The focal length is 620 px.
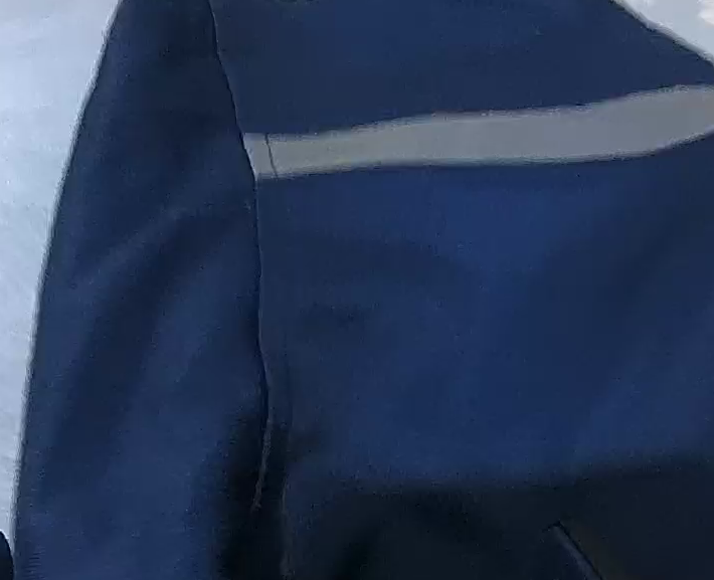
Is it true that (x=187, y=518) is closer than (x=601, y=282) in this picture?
Yes

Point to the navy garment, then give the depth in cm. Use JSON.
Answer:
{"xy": [455, 345], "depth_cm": 14.4}

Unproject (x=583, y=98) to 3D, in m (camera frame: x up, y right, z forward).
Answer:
(0.071, 0.084, 0.209)

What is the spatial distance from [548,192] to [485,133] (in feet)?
0.107

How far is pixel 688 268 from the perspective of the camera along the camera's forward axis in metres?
0.158

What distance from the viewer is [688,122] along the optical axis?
0.203m

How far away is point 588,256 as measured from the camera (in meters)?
0.160

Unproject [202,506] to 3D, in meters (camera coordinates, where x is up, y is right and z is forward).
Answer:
(-0.038, -0.027, 0.102)

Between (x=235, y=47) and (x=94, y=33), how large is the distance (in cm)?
24.5

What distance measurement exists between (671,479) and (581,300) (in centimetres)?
5.2

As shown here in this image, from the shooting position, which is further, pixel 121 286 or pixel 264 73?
pixel 264 73

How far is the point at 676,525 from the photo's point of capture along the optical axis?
0.374 ft

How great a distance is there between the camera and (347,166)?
0.174m

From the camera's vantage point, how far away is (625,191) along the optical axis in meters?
0.175

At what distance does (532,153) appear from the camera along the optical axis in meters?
0.186

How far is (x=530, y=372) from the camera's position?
0.140m

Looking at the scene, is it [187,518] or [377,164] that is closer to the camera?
[187,518]

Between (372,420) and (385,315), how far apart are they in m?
0.027
